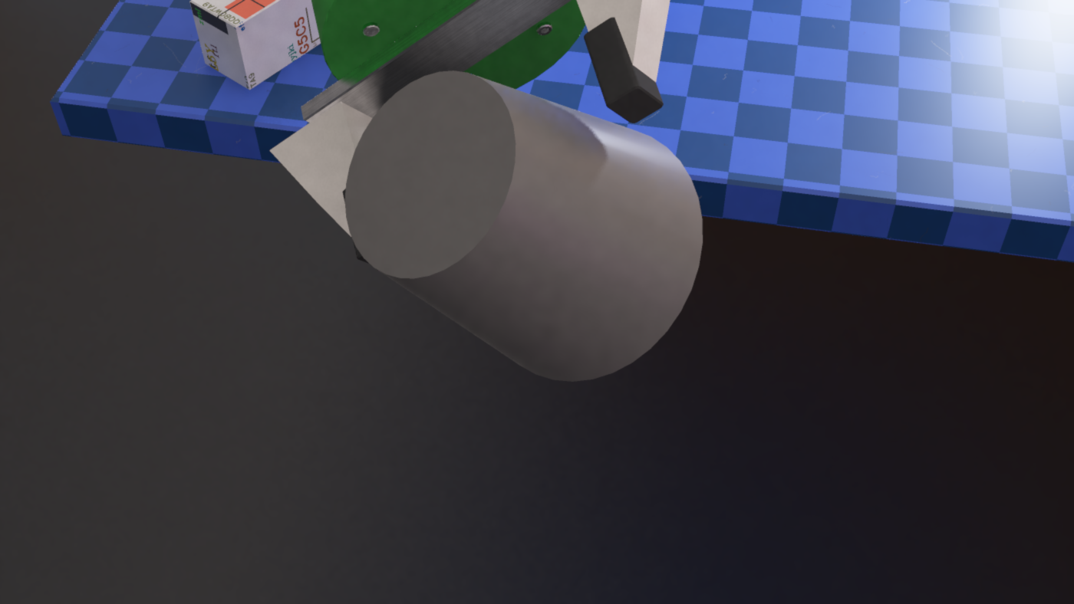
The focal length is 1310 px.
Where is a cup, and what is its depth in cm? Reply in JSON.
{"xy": [526, 222], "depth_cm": 32.9}
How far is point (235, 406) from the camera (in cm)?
172.4
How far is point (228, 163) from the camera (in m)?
2.04
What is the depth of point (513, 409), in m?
1.72
